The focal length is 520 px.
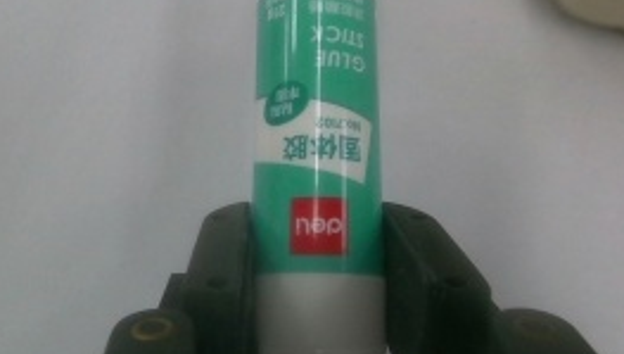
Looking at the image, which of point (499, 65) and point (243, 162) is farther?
point (499, 65)

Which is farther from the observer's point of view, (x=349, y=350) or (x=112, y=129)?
(x=112, y=129)

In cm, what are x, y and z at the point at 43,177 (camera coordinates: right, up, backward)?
(-7.1, 0.0, -12.9)

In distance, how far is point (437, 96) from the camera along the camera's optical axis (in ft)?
0.507

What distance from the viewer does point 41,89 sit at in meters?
0.136

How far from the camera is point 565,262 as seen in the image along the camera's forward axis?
0.147 metres

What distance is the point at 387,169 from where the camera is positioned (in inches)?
5.74

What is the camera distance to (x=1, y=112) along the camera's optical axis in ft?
0.434

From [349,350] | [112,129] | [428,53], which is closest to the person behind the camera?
[349,350]

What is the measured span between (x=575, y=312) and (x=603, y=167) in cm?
4.4

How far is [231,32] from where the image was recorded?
150mm

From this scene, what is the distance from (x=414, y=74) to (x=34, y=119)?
0.352 feet

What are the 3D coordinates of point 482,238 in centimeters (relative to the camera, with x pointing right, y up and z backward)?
(4.6, -1.7, -14.5)

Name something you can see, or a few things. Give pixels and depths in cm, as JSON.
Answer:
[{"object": "glue stick", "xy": [316, 167], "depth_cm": 8.3}]

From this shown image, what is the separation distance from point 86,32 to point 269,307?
0.341 feet

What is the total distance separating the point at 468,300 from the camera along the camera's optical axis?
0.228 ft

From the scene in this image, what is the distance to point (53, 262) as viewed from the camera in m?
0.124

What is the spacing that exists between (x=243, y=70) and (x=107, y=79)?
38mm
